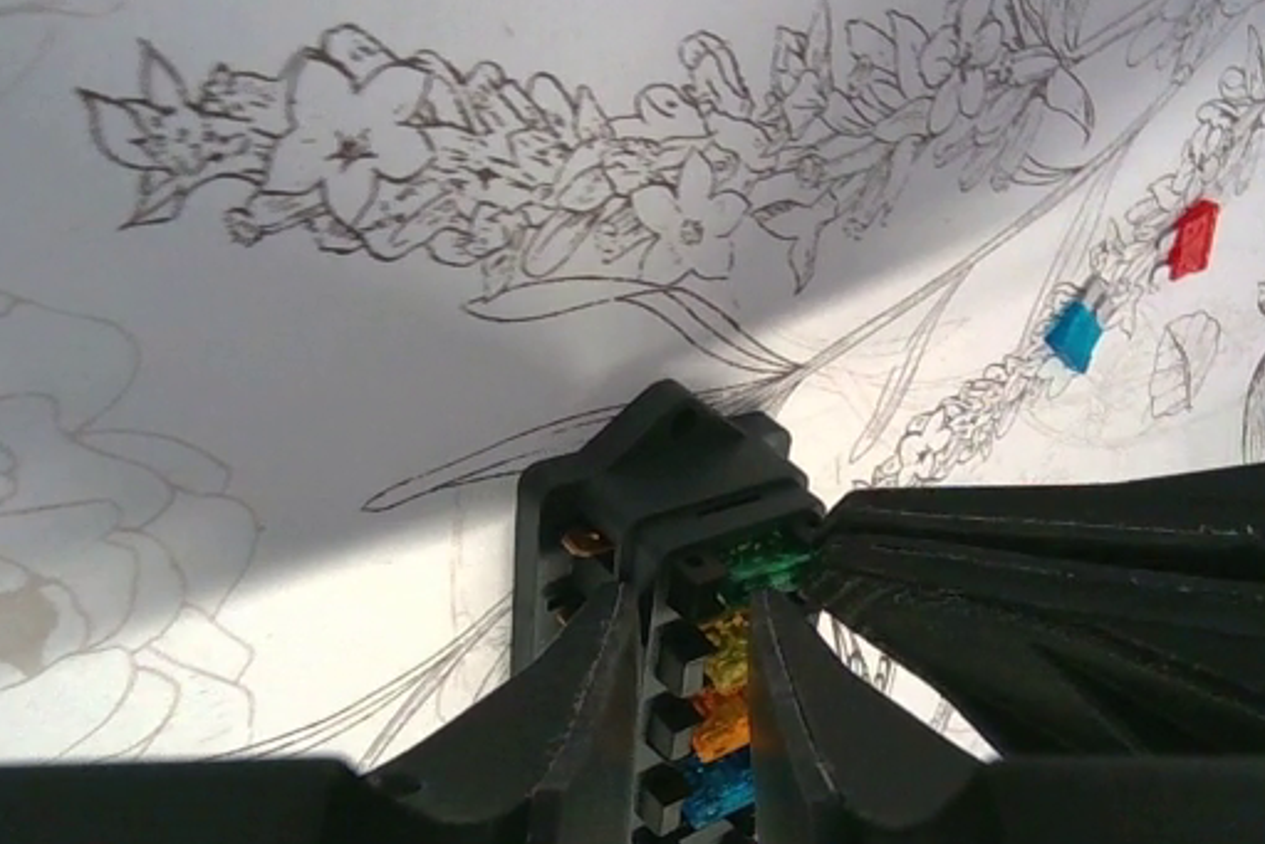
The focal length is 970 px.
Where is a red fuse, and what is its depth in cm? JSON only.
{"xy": [1194, 231], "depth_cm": 24.5}
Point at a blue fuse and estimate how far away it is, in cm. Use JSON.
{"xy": [721, 788], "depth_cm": 17.2}
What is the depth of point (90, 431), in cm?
11.3
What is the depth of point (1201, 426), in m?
0.320
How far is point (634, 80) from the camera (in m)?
0.133
